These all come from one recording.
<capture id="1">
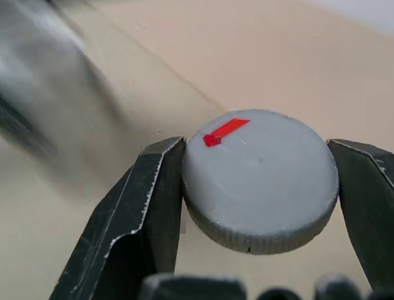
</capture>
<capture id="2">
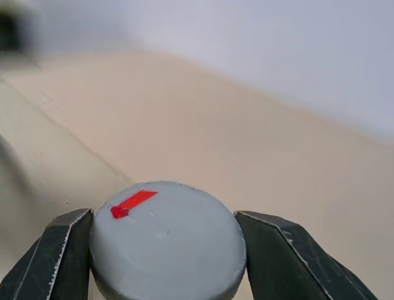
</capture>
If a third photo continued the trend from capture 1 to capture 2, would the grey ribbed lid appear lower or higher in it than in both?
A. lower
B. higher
A

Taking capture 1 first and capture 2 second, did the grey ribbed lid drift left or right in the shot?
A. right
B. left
B

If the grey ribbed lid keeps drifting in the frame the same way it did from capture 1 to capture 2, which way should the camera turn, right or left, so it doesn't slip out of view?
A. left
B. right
A

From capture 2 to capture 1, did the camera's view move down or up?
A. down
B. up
A

